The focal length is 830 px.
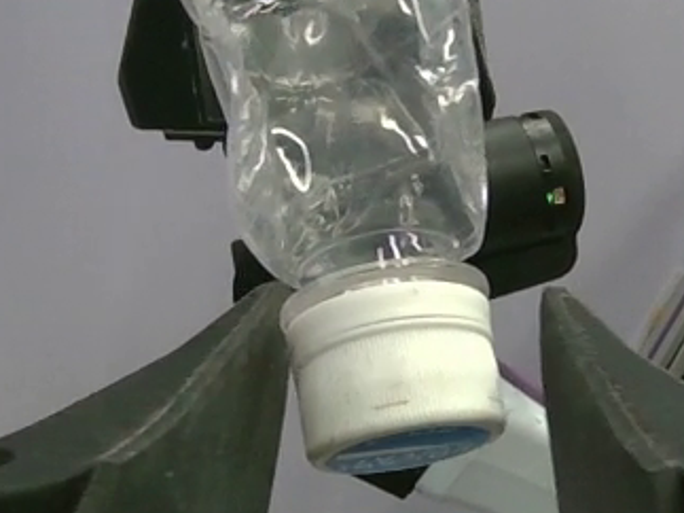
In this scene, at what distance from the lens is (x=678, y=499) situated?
59 millimetres

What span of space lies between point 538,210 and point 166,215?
15.50 inches

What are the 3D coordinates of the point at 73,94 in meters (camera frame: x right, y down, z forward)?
(-0.192, -0.117, 0.619)

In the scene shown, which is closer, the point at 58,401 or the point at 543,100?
the point at 543,100

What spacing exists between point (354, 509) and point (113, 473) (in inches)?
28.78

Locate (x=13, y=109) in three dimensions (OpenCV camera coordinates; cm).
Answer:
(-23.3, -10.6, 62.0)

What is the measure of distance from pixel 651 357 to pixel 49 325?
500 millimetres

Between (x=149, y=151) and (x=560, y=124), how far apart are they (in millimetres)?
386

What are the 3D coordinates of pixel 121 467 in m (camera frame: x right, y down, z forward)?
(-0.019, 0.018, 0.077)

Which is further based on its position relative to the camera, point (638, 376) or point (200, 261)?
point (200, 261)

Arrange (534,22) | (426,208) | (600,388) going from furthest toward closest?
1. (534,22)
2. (426,208)
3. (600,388)

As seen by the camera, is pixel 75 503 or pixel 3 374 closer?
pixel 75 503

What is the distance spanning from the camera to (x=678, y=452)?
7.4cm

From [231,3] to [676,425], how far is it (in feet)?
0.30

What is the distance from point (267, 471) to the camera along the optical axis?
13.3 centimetres

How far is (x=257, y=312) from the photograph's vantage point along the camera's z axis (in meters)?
0.13

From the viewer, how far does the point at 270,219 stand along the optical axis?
13.5cm

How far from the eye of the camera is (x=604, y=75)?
0.65 metres

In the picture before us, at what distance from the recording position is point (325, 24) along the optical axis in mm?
128

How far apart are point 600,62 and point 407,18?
0.56 metres

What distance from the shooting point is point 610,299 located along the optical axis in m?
0.71

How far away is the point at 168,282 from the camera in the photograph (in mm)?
674

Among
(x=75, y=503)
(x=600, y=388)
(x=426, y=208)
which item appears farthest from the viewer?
(x=426, y=208)
